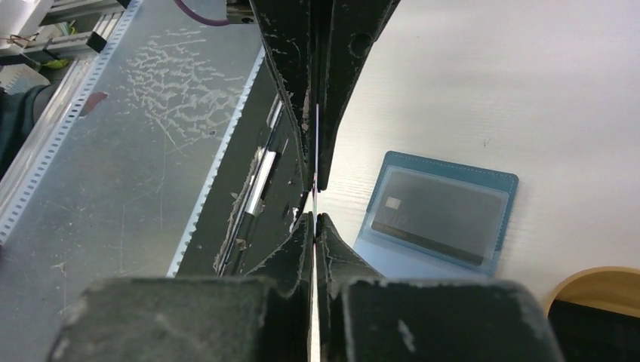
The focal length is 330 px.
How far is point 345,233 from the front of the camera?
282 mm

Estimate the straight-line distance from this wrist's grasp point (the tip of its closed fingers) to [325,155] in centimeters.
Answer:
3.0

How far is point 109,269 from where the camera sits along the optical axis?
374 millimetres

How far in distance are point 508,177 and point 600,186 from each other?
5.6 cm

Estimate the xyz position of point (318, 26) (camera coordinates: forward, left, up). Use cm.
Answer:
(11.4, 0.0, 5.5)

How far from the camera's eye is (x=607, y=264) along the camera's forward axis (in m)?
0.205

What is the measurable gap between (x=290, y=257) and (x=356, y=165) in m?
0.218

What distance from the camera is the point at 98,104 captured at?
52.3 cm

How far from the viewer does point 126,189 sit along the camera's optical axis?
416 millimetres

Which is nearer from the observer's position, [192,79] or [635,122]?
[635,122]

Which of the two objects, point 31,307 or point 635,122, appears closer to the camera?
point 635,122

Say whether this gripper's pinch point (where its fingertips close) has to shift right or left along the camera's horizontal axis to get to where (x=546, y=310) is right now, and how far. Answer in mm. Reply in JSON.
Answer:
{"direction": "right", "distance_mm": 124}

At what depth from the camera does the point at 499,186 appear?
0.788 feet

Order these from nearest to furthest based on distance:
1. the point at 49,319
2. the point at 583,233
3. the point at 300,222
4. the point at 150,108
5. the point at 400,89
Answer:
the point at 300,222, the point at 583,233, the point at 400,89, the point at 49,319, the point at 150,108

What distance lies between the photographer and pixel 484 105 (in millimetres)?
276

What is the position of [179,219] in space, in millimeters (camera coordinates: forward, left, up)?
(361, 154, -41)

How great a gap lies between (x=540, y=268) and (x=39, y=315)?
52.7 centimetres

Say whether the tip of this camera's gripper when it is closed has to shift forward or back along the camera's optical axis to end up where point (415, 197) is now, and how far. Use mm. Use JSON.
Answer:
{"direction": "forward", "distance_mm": 113}

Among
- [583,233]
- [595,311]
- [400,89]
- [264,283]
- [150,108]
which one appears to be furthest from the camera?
[150,108]

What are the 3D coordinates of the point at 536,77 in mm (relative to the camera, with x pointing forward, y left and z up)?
(267, -180, 87)

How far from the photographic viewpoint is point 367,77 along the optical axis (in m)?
0.335

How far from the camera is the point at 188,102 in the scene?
1.418 ft

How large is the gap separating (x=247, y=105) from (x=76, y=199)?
0.285m

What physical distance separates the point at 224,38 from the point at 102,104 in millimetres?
237

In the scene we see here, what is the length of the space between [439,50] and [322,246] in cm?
28.3

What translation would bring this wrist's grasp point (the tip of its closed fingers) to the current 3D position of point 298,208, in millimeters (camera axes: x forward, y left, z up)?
(160, 17, -8)

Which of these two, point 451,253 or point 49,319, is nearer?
point 451,253
